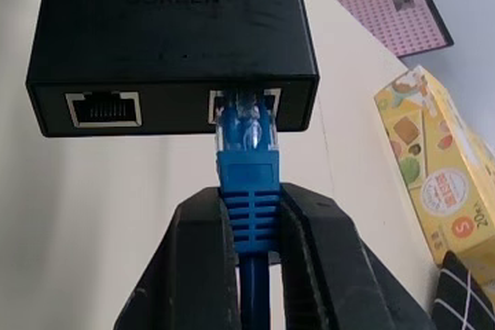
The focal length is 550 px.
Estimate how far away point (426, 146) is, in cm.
51.4
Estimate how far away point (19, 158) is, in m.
0.216
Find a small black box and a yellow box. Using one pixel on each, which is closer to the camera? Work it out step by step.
Small black box: at (154, 24), depth ≈ 12.4 cm
Yellow box: at (472, 215), depth ≈ 45.4 cm
Depths: 12.4 < 45.4
Answer: small black box
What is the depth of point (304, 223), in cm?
8.2
